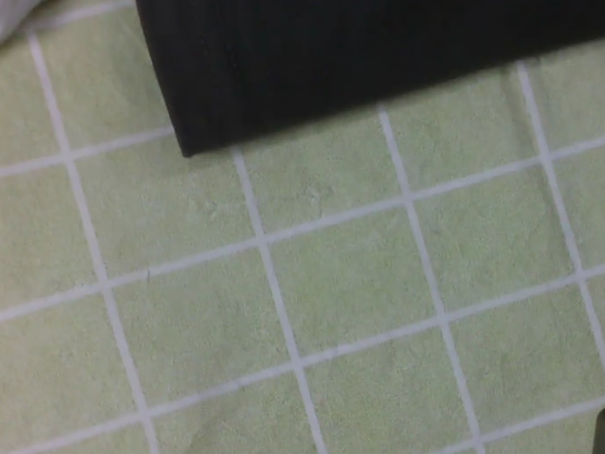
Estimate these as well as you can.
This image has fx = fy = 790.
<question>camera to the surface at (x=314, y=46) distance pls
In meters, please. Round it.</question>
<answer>0.25 m</answer>
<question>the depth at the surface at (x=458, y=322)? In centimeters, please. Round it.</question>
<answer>25 cm</answer>
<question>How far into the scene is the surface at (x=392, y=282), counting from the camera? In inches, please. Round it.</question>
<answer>10 in</answer>
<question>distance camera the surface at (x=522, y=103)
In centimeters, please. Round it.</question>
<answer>26 cm</answer>
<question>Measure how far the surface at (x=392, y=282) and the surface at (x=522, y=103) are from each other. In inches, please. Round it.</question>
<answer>3 in</answer>
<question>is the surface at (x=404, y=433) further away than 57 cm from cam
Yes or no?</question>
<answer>No</answer>
